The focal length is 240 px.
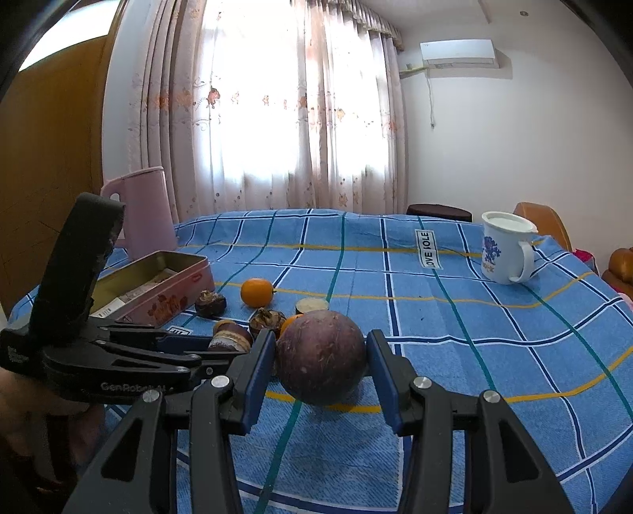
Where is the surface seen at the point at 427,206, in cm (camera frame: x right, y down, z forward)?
(101.5, -62.0, 206.1)

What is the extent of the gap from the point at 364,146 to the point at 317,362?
212.6 cm

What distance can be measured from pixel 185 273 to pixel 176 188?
3.217ft

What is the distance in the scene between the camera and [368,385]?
0.167 m

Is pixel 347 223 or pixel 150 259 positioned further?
pixel 347 223

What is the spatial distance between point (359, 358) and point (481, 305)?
235mm

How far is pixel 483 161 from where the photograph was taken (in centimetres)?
176.3

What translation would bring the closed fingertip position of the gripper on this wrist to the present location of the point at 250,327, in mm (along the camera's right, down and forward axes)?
(-66, 16, 91)

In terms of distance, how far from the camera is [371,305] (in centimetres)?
27.4

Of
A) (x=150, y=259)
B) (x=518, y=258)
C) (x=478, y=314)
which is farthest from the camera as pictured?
(x=150, y=259)

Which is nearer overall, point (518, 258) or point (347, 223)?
point (518, 258)

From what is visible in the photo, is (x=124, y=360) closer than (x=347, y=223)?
Yes

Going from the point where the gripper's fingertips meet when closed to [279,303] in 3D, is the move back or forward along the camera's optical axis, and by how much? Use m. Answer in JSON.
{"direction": "forward", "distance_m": 0.158}

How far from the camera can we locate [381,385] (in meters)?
0.085

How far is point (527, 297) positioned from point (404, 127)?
242.3cm

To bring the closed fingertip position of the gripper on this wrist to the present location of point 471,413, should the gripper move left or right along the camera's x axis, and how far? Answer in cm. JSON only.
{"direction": "right", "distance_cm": 5.0}

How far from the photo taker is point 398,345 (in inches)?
8.11

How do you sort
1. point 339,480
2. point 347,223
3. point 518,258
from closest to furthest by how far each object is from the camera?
point 339,480 → point 518,258 → point 347,223

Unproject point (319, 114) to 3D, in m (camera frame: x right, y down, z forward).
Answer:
(0.002, -1.070, 1.397)

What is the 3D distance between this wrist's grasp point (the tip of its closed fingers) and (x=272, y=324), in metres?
0.100

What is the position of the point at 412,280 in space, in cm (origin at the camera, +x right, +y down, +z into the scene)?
(13.2, 1.2, 32.5)

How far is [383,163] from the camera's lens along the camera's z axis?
202.3 centimetres

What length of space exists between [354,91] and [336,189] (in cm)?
89.4

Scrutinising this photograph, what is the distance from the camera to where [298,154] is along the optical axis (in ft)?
4.582

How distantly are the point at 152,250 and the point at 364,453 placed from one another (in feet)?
1.873

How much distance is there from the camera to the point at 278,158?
1.341m

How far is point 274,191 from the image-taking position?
4.510 ft
